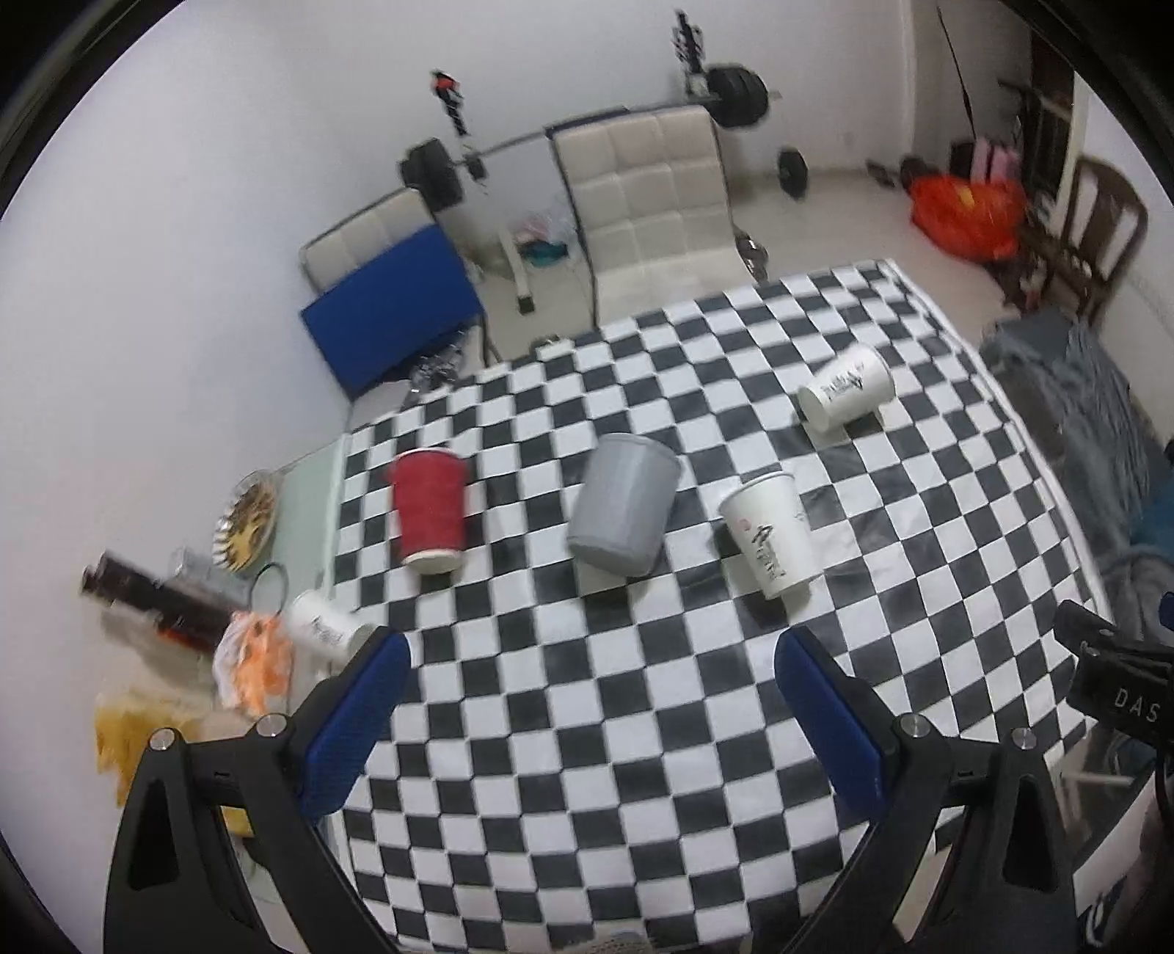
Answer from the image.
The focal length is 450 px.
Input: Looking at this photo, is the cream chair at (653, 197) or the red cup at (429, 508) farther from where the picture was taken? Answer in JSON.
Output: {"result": "cream chair"}
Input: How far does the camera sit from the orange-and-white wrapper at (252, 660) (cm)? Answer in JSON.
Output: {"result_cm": 41}
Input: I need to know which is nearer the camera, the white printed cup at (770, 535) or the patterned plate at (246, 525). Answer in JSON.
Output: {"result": "white printed cup"}
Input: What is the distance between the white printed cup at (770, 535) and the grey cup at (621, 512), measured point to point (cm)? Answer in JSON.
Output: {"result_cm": 12}
